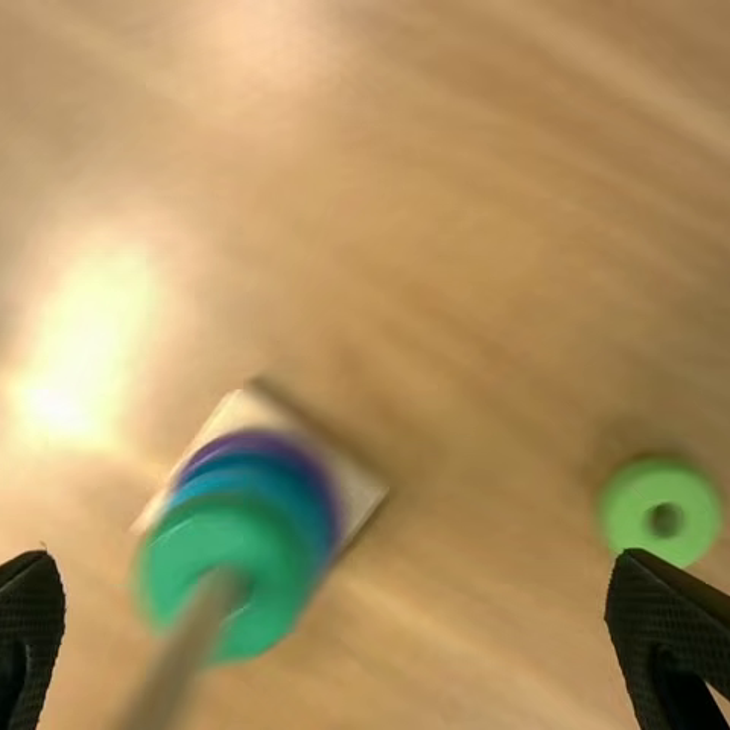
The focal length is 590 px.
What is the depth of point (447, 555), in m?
0.291
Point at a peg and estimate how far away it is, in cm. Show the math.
Location: (198, 621)
Opposite edges: (164, 643), (204, 668)
Size in the image = √((204 − 164)² + (668 − 643)²) = 47 px
Physical size ≈ 1.2 cm
Distance = focal length × physical size / size in the image = 590 × 1.2 / 47 = 15.1 cm
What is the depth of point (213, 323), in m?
0.283
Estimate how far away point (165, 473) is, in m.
0.291
